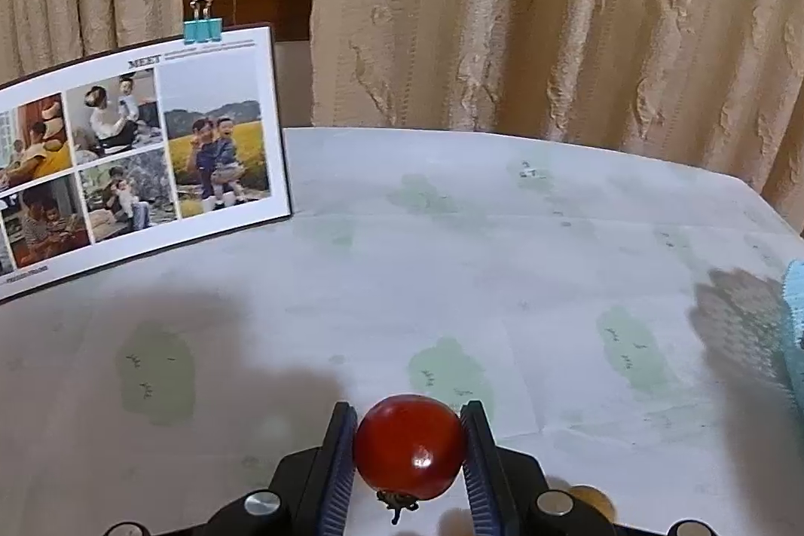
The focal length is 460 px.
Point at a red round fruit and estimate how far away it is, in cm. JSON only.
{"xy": [411, 444], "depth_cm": 11.4}
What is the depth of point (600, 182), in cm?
43.0
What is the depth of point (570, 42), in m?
0.52
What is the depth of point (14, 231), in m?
0.23
